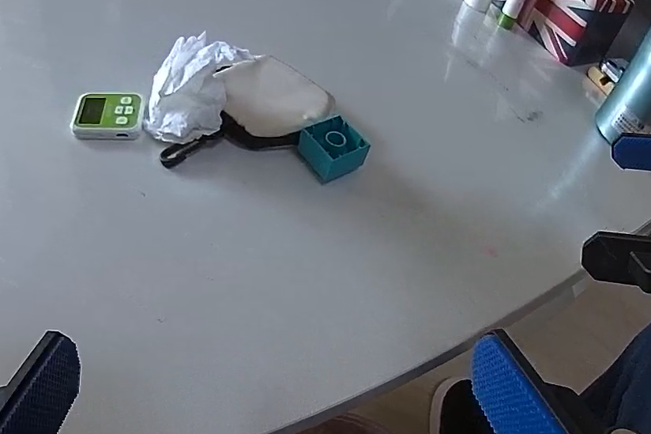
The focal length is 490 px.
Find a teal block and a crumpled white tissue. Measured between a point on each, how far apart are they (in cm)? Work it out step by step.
Teal block: pixel (334, 148), depth ≈ 29.3 cm
Crumpled white tissue: pixel (190, 88), depth ≈ 27.4 cm
Gap across the image ≈ 9.1 cm
Depth gap = 29.3 - 27.4 = 1.9 cm
Total distance = √(gap across the image² + depth gap²) = √(9.1² + 1.9²) = 9.3 cm
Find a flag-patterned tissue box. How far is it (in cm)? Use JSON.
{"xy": [571, 9], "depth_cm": 43.2}
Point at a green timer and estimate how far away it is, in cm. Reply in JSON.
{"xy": [107, 115], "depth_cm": 29.8}
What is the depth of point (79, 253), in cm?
24.5
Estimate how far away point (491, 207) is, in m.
0.31
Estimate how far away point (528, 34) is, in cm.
49.9
